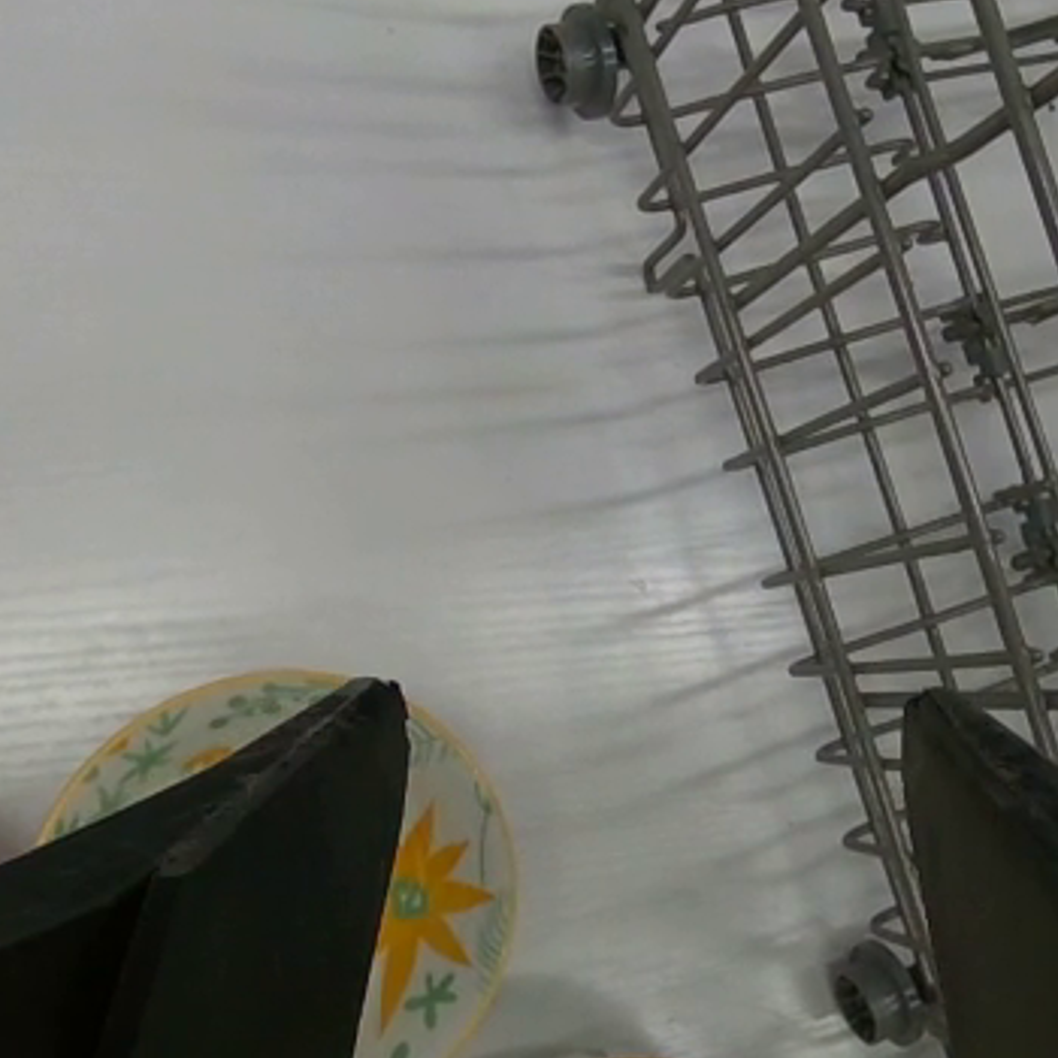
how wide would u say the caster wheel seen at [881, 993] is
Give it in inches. 1.3 inches
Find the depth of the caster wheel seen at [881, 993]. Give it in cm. 38.5 centimetres
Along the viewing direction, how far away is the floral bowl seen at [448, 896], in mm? 335 millimetres
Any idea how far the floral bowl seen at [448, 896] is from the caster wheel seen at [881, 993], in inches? 5.8 inches
